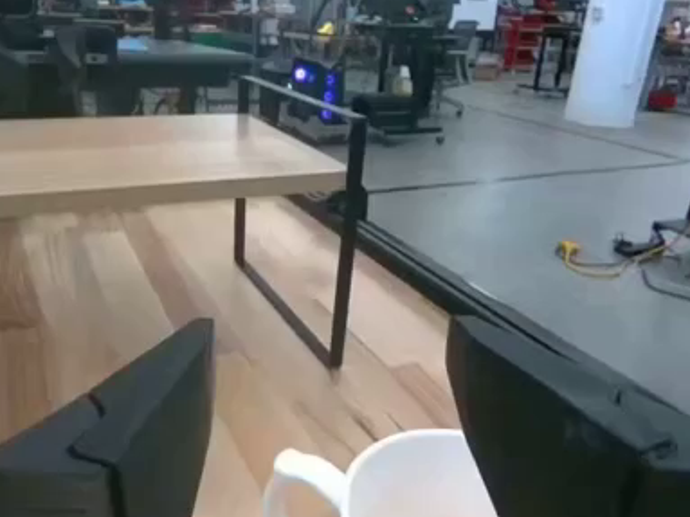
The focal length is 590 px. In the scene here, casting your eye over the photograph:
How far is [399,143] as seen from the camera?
15.264ft

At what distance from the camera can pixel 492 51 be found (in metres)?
5.252

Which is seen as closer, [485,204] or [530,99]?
[485,204]

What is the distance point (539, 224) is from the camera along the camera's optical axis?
10.911 ft

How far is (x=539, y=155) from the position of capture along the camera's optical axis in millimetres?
4672

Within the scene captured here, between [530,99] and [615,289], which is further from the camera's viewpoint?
[530,99]

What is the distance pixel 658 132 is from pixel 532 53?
1.249 m

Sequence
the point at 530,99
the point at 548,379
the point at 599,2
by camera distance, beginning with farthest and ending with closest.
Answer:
the point at 530,99 > the point at 599,2 > the point at 548,379

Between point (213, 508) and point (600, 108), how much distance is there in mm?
5498

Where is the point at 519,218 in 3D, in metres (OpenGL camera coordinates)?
(0.962, 0.226, -3.386)

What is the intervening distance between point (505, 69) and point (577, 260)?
9.841 ft

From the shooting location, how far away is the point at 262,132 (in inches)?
17.29

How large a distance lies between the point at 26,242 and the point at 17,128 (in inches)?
8.36

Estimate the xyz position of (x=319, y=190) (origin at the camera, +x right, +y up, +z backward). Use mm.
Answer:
(-16, 42, -357)

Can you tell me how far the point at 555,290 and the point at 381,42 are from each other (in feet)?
8.183

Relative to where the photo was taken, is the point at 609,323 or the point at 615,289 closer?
the point at 609,323

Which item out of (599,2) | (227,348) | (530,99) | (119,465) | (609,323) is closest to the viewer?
(119,465)

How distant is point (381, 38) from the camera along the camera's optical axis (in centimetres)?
429.4

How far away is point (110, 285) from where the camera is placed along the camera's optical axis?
496 mm

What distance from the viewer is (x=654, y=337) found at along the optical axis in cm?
235.2

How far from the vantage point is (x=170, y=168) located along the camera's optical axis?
32.8 cm

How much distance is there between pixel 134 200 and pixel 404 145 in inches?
176.71

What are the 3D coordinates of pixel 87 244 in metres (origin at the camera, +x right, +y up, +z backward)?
(-0.262, 0.015, -0.567)
